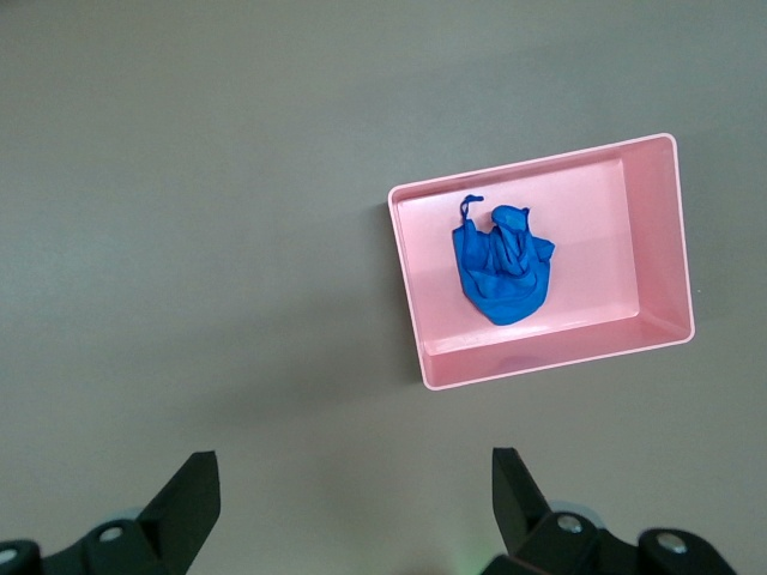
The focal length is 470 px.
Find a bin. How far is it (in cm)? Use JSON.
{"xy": [652, 241], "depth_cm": 57.0}
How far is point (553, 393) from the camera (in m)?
0.647
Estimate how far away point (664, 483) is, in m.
0.665
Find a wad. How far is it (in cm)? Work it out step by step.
Position in the image: (503, 270)
Opposite edges: (487, 316), (513, 208)
Size in the image = sqrt((513 - 487)^2 + (316 - 208)^2) = 111 px
True size: about 14.5 cm
Depth = focal length * true size / size in the image = 470 * 14.5 / 111 = 61.4 cm
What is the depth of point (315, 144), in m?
0.599
